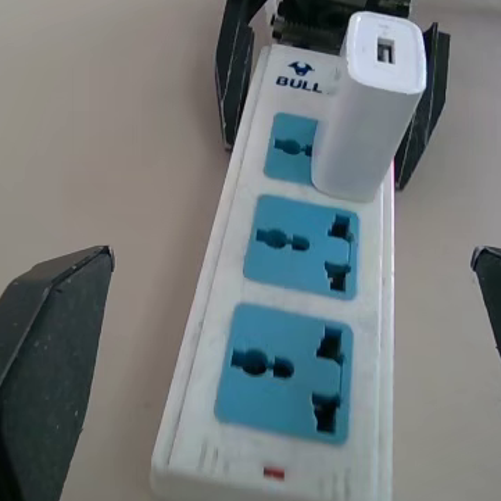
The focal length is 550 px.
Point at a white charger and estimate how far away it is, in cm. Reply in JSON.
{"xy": [380, 90], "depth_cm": 14.3}
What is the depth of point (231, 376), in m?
0.136
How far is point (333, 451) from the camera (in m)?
0.128
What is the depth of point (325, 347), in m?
0.148
